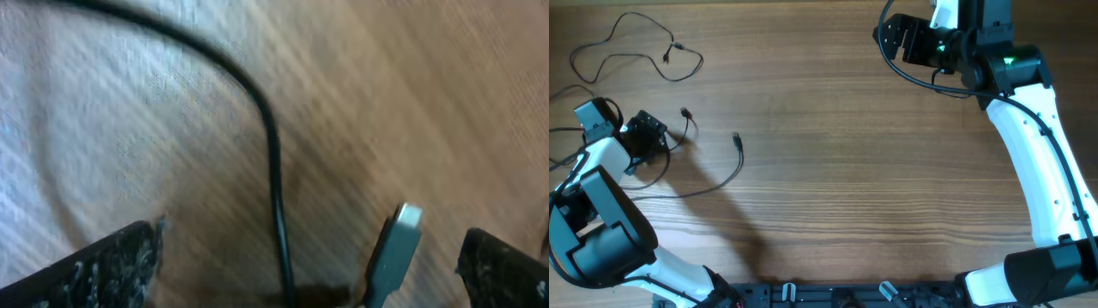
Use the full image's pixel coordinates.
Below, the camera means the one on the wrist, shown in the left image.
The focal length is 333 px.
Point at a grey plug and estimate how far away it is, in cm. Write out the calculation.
Location: (400, 236)
Opposite edges: (374, 249), (409, 264)
Size in the image = √((409 - 374)² + (264 - 249)²) = 38 px
Physical size ≈ 1.4 cm
Depth = focal length · physical size / size in the image = 333 · 1.4 / 38 = 12.3 cm
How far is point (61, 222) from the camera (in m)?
0.098
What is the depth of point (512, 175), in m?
0.139
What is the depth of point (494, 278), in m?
0.080
